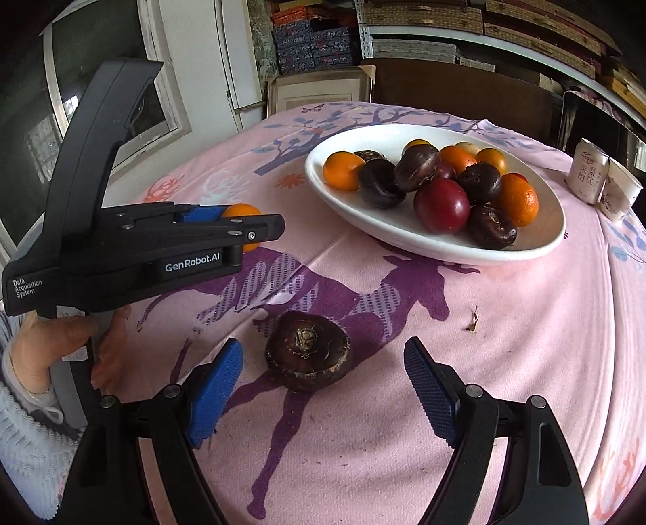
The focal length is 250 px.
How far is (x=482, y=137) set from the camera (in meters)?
0.32

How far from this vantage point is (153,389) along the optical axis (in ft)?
0.40

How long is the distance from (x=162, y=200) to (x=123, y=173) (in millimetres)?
926

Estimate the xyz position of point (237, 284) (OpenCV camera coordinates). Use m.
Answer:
(-0.063, 0.007, 0.174)

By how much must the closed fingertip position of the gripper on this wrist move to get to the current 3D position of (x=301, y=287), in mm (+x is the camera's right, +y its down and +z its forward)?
(-16, -28, 35)

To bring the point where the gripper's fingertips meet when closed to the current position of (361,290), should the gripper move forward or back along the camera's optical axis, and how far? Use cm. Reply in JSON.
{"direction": "forward", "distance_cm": 2.7}

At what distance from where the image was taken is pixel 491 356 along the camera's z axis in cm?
11.4

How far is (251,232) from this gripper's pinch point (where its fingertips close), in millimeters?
78

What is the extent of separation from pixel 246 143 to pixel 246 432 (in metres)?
0.43

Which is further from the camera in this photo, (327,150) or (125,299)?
(327,150)

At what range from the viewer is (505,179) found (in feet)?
0.49

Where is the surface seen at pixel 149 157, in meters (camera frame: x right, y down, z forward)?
(-0.826, -0.556, 0.860)

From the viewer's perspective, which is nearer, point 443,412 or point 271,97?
point 443,412

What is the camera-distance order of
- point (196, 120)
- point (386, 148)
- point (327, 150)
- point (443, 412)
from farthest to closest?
point (196, 120)
point (386, 148)
point (327, 150)
point (443, 412)

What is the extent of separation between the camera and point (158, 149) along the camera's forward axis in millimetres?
888

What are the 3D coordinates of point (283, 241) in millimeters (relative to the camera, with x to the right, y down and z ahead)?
(-33, -27, 198)

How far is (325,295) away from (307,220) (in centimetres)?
8.0

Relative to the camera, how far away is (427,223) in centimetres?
16.1

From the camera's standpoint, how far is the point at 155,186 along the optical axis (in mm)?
319

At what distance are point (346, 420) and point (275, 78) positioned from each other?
157.0cm

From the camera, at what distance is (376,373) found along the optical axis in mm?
121

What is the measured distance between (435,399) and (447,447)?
42 millimetres

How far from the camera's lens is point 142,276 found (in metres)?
0.07

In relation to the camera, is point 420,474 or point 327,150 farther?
point 327,150

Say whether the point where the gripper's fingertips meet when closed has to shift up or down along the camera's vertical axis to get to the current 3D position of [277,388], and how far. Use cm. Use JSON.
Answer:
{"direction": "down", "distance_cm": 2.4}

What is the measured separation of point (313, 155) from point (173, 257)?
180 mm

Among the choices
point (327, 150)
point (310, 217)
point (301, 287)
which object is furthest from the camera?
point (327, 150)
